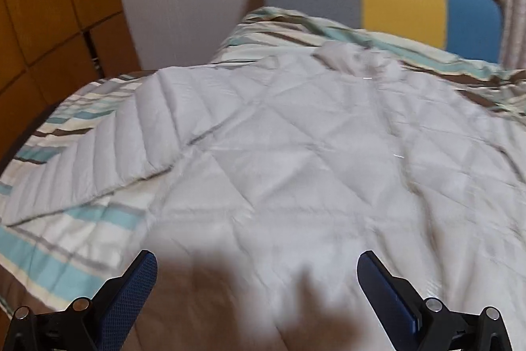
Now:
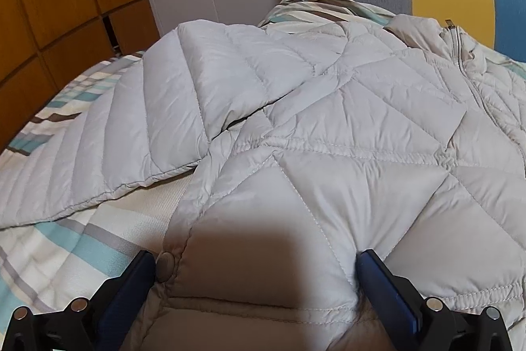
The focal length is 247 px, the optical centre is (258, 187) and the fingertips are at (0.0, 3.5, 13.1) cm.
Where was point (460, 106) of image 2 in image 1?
[347, 114]
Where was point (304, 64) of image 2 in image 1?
[238, 98]
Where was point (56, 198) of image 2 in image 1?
[82, 190]
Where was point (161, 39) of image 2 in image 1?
[147, 78]
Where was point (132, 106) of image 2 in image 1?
[132, 128]
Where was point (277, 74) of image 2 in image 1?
[220, 108]
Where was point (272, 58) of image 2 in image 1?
[218, 98]
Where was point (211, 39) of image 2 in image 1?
[181, 84]
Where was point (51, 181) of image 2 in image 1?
[75, 179]
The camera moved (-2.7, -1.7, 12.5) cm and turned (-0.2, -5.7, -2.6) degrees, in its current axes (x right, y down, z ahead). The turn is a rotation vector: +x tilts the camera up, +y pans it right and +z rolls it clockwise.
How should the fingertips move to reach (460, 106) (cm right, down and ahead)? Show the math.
Same point in image 1: (347, 114)
Lens distortion: too large to triangulate
Depth by eye ≈ 14.6 cm
Right of the camera ≈ 17.0 cm
Down from the camera ≈ -6.8 cm
Offset = (right, down, depth) − fingertips = (17.0, -6.8, 14.6) − (0.0, 3.5, 13.1) = (17.0, -10.3, 1.5) cm
Between the fingers? no
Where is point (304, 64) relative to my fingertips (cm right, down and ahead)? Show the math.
Same point in image 1: (238, 98)
Lens distortion: too large to triangulate
Depth by eye ≈ 17.5 cm
Right of the camera ≈ 3.7 cm
Down from the camera ≈ -9.7 cm
Offset = (right, down, depth) − fingertips = (3.7, -9.7, 17.5) − (0.0, 3.5, 13.1) = (3.7, -13.2, 4.4) cm
Between the fingers? no
